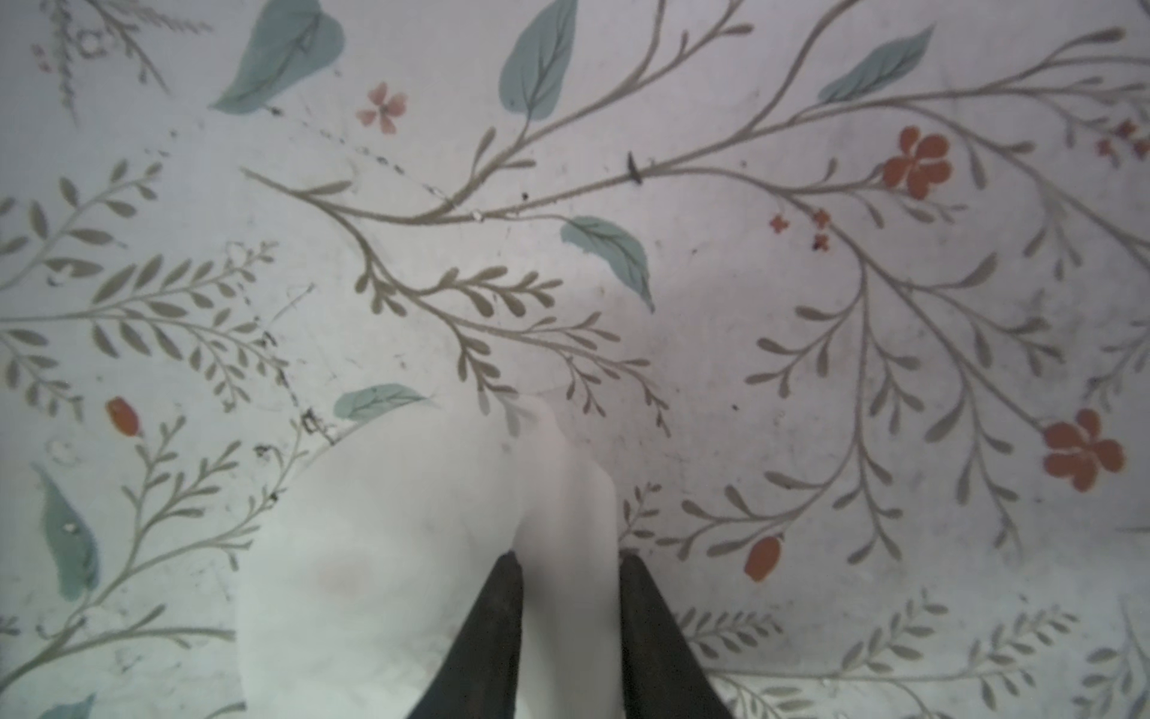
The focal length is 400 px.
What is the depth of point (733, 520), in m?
0.10
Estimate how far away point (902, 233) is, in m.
0.10
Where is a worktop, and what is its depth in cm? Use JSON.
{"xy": [809, 311], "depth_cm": 9.6}
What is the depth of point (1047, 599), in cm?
9.9
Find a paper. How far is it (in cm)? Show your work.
Pixel: (385, 561)
Edges: (242, 557), (618, 557)
Apparent size = 618 - 242 = 376 px
Real size ~ 9.2 cm
Depth = focal length * real size / apparent size = 400 * 9.2 / 376 = 9.8 cm
